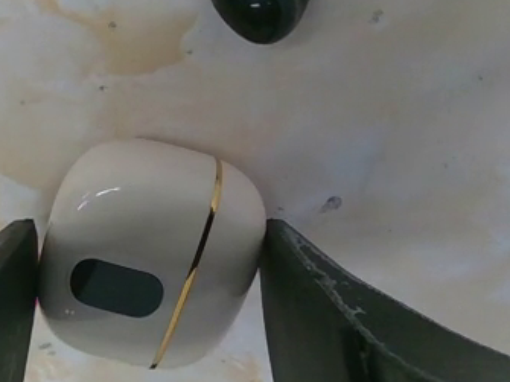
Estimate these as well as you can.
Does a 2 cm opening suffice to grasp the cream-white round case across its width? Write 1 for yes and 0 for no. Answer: 0
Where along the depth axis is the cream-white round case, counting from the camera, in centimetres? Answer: 13.0
